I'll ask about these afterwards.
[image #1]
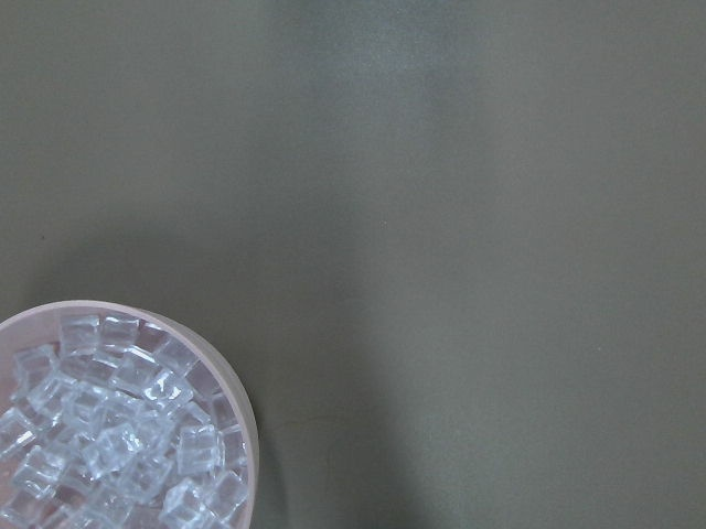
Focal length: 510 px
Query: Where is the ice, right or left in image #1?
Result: Left.
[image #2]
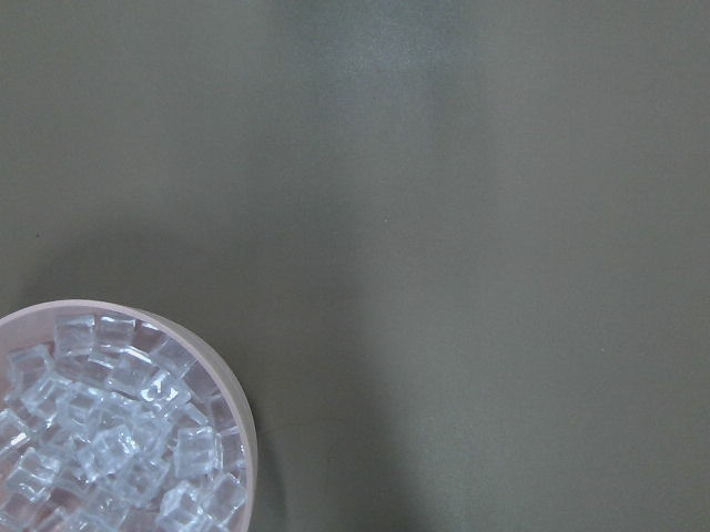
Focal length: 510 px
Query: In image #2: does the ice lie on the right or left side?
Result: Left.
